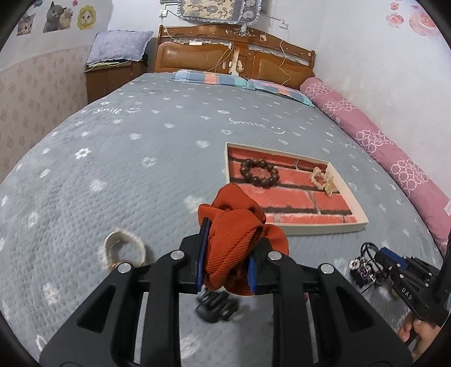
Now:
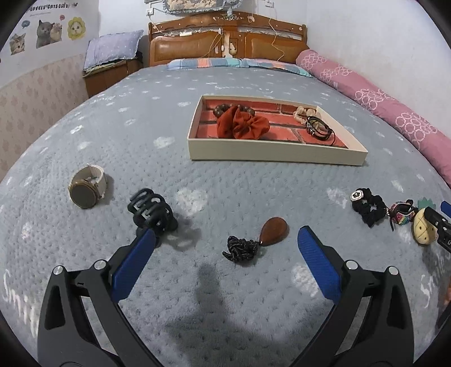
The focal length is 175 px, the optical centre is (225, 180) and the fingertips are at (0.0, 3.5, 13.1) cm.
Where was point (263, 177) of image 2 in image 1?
[290, 252]
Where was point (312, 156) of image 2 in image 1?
[326, 230]
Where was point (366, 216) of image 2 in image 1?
[358, 281]
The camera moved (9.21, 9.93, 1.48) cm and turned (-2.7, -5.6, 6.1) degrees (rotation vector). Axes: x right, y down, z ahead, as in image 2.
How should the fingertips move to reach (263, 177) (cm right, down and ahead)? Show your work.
Same point in image 1: (290, 252)
Lens distortion: too large to triangulate
Depth by eye ≈ 23.5 cm
Right of the camera = (x - centre x) * depth / focal length = (263 - 225) * 23.5 / 175 = 5.1 cm
Down from the camera = (y - centre y) * depth / focal length = (177 - 180) * 23.5 / 175 = -0.4 cm
From the fingertips = (right, down, depth) - fingertips = (5.1, -0.4, 23.5) - (0.0, 3.5, 13.1) = (5.1, -3.9, 10.4) cm
Between the fingers? no
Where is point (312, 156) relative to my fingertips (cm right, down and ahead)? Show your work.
Same point in image 1: (326, 230)
Lens distortion: too large to triangulate
Depth by eye ≈ 25.4 cm
Right of the camera ≈ 14.0 cm
Down from the camera ≈ -3.8 cm
From the fingertips = (right, down, depth) - fingertips = (14.0, -3.8, 25.4) - (0.0, 3.5, 13.1) = (14.0, -7.3, 12.3) cm
Between the fingers? no
